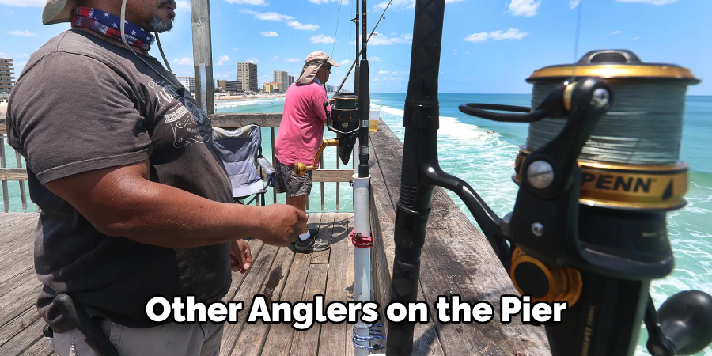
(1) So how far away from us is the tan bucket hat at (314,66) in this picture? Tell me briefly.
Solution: The tan bucket hat at (314,66) sits about 368 cm away.
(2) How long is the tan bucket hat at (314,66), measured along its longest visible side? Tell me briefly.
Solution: Best guess, 30 cm.
